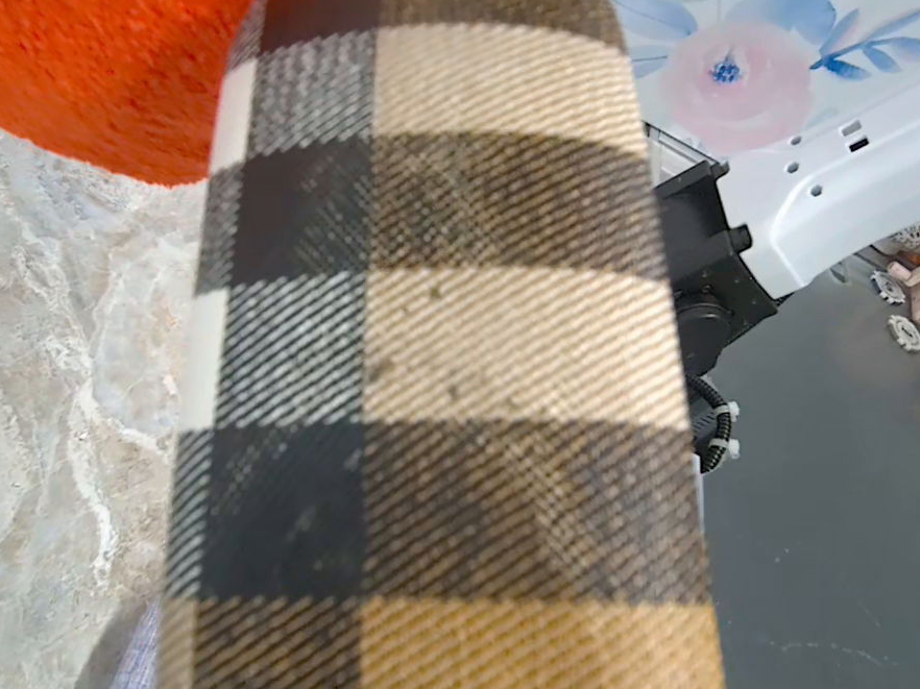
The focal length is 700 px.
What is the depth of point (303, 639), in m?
0.063
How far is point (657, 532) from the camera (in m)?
0.071
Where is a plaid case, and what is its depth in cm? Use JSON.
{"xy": [452, 620], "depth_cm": 6.3}
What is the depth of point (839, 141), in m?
0.330
